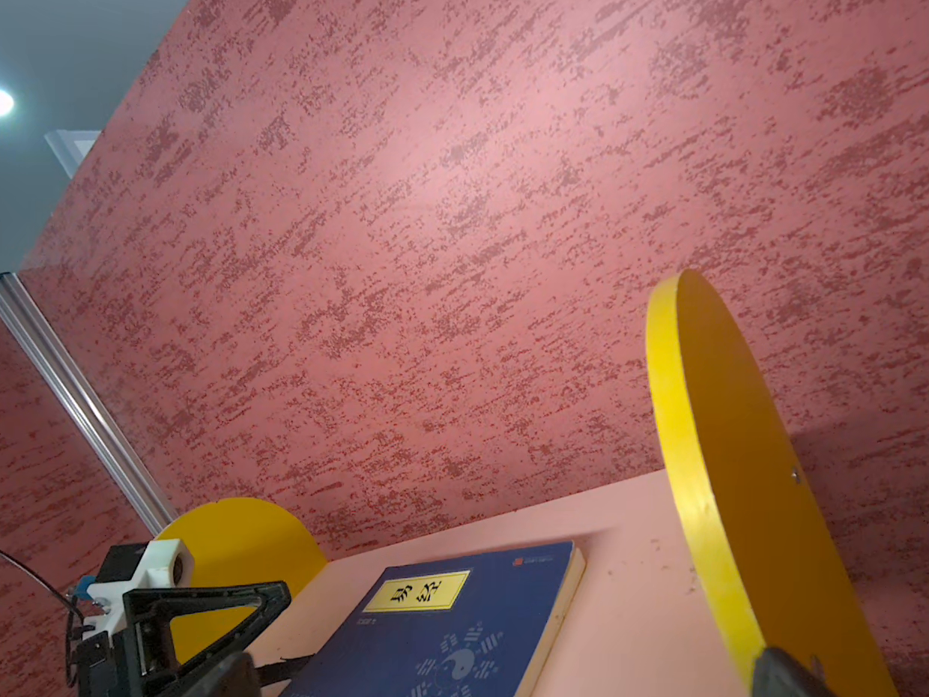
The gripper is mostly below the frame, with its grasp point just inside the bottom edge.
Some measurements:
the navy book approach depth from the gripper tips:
12.0 centimetres
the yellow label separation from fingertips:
28.9 centimetres
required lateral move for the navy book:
left
